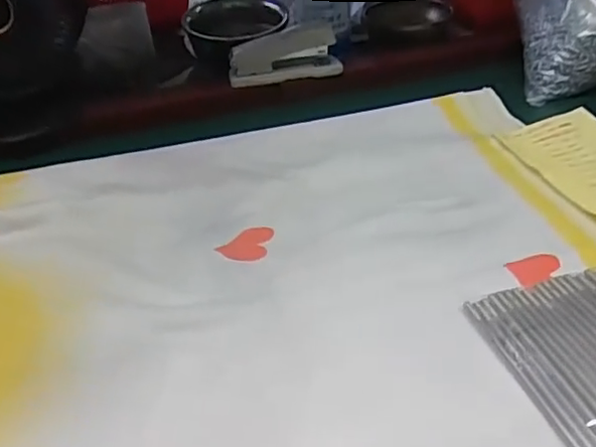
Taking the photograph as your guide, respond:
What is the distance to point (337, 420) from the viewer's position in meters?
0.347

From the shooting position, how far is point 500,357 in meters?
0.365

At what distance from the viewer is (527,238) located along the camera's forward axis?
458 millimetres

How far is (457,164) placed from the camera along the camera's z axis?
53.9cm

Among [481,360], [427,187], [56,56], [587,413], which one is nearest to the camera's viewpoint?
[587,413]

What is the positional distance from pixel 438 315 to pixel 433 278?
38mm

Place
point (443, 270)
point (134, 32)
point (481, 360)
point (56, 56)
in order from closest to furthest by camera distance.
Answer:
1. point (481, 360)
2. point (443, 270)
3. point (56, 56)
4. point (134, 32)

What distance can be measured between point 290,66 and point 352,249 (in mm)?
286

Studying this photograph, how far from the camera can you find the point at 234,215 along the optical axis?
50.7 centimetres

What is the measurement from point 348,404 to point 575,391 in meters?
0.127

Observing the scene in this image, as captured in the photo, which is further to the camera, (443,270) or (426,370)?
(443,270)

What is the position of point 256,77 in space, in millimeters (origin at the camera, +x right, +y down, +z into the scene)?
(-46, -162, 670)

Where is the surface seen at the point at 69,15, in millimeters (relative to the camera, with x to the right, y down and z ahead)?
(-227, -207, 605)

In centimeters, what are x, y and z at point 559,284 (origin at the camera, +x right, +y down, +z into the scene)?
(17.9, 4.2, 41.5)

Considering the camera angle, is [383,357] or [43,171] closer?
[383,357]

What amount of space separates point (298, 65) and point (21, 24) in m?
0.278

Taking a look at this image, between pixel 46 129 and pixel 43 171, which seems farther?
pixel 46 129

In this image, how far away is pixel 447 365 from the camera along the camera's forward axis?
36.9 cm

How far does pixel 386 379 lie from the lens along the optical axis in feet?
1.204

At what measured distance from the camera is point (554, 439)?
0.322m

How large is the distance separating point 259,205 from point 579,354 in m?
0.270

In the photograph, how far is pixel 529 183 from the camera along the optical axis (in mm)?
510

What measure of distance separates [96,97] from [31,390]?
0.379 m
